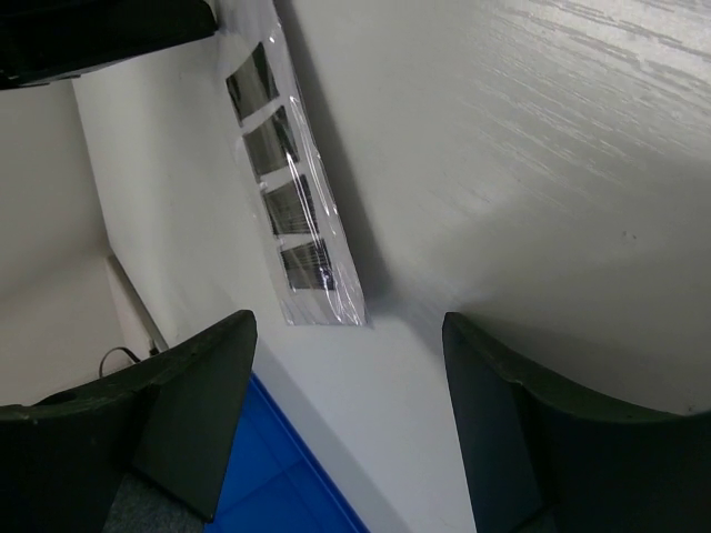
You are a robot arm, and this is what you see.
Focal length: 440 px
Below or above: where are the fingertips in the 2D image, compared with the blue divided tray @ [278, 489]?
The fingertips appear above the blue divided tray @ [278, 489] in the 2D image.
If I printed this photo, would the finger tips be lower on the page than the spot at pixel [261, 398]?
No.
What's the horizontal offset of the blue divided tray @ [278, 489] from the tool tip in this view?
Looks like 4.9 centimeters left.
